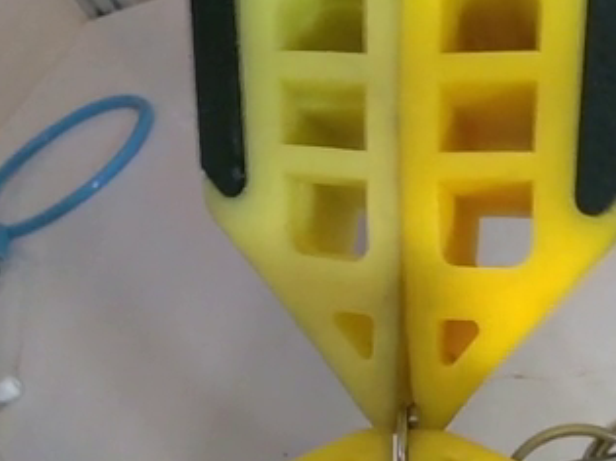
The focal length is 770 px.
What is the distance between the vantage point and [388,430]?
91 millimetres

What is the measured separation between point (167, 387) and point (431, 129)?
11.98 inches

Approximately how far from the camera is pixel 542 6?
0.250 feet

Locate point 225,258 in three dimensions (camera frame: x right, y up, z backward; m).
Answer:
(-0.042, -0.014, -0.410)

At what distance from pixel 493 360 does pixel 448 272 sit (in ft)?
0.039

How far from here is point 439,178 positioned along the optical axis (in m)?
0.084

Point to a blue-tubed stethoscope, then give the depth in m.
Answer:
(6,231), 0.541 m

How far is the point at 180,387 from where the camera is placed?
14.19 inches

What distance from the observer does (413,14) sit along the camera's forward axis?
81 mm

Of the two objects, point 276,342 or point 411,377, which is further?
point 276,342

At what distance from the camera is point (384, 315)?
9.0cm

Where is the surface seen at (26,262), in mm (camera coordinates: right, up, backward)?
(-178, -20, -512)

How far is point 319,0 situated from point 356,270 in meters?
0.032

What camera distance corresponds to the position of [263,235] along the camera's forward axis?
0.304 feet

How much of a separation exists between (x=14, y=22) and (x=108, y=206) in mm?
370

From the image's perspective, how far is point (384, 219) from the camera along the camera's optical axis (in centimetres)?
8.7

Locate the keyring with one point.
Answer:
(403, 448)

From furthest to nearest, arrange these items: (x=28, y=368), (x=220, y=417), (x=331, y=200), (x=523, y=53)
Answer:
1. (x=28, y=368)
2. (x=220, y=417)
3. (x=331, y=200)
4. (x=523, y=53)

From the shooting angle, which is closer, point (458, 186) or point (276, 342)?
point (458, 186)
